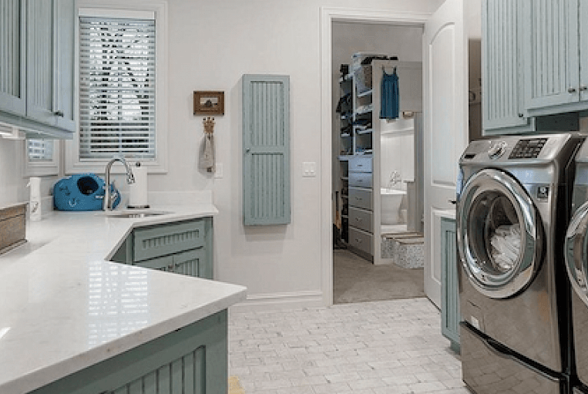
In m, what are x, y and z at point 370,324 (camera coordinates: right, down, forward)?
(0.49, 0.85, 3.61)

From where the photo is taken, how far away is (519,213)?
6.91 ft

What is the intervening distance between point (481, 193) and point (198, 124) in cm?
205

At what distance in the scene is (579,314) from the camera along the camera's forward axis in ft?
6.47

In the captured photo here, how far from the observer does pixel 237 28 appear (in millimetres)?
3556

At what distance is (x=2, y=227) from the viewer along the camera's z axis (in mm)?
1583

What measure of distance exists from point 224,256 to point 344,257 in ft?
7.85

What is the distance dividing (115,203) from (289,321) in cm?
149

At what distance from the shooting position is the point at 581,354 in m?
2.00

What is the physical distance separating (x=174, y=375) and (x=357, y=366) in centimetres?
205

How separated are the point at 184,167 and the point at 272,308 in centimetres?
126

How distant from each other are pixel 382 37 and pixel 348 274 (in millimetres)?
3308

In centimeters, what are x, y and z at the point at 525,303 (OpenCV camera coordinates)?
(91, 40, 218)

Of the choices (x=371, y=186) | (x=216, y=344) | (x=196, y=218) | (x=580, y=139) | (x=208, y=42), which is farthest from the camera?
(x=371, y=186)

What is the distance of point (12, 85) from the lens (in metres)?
1.49

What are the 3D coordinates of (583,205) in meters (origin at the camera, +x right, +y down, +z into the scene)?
(0.98, 0.01, 1.85)

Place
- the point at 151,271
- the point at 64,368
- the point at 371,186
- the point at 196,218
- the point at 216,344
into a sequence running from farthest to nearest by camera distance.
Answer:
the point at 371,186 → the point at 196,218 → the point at 151,271 → the point at 216,344 → the point at 64,368

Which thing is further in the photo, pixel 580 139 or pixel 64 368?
pixel 580 139

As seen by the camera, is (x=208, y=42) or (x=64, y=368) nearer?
(x=64, y=368)

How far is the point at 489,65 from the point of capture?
2.92m

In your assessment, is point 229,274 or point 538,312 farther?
point 229,274

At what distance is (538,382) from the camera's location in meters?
2.19

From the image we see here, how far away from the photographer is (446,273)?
10.1 ft
